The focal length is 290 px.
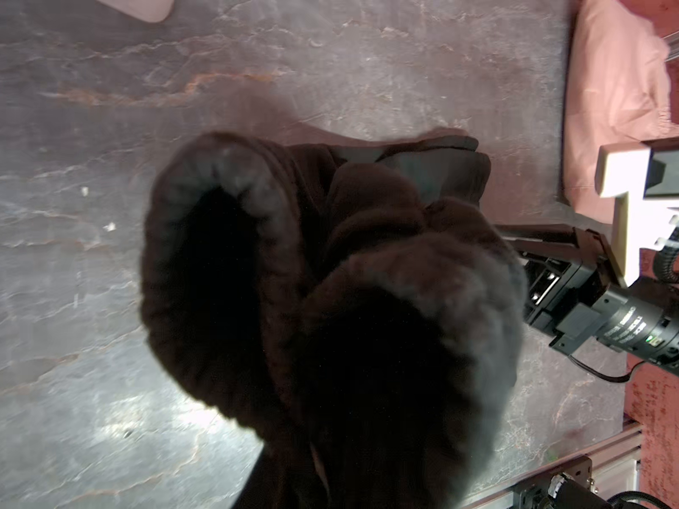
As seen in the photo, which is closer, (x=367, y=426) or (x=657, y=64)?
(x=367, y=426)

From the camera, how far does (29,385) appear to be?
19.8cm

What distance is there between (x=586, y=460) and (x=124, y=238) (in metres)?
0.75

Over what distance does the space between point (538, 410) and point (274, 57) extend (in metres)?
0.59

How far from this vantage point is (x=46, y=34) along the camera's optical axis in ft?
0.64

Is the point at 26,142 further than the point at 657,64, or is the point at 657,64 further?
the point at 657,64

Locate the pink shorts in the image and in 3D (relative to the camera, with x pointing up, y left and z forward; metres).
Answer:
(613, 88), at (0.241, -0.423, 0.459)

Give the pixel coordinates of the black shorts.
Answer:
[322,286]

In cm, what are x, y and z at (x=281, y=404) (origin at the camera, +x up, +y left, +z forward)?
(-3.6, 1.5, 7.3)

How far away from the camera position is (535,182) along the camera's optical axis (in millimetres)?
448

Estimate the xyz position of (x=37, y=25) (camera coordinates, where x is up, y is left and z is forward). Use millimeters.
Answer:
(152, 213, 193)

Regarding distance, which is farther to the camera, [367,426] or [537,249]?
[537,249]

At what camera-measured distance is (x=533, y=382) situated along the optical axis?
461 mm

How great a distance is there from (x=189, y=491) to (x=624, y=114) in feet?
2.52

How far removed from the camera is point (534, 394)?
46.4cm

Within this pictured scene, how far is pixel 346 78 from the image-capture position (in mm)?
300

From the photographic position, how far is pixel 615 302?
21.1 centimetres

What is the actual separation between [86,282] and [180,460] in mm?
161

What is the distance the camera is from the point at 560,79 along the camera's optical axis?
0.47m
